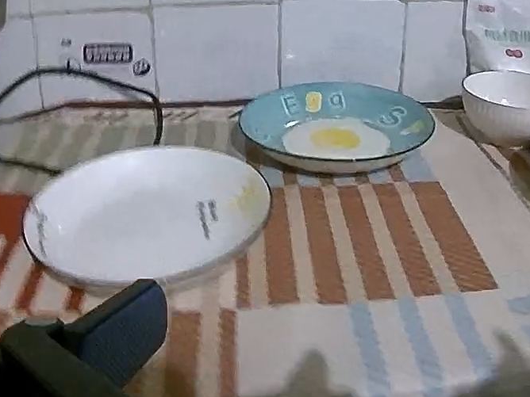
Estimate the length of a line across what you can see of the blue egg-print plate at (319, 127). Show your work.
True size ≈ 19.9 cm
Edges: (240, 127), (434, 127)
Apparent size = 434 - 240 = 194 px
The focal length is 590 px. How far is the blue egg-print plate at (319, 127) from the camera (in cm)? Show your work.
Distance = focal length · true size / apparent size = 590 · 19.9 / 194 = 60.5 cm
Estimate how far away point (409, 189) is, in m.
0.544
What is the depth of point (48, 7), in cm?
63.2
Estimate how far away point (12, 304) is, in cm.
36.9
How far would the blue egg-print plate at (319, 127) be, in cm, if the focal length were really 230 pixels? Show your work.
Distance = focal length · true size / apparent size = 230 · 19.9 / 194 = 23.6 cm
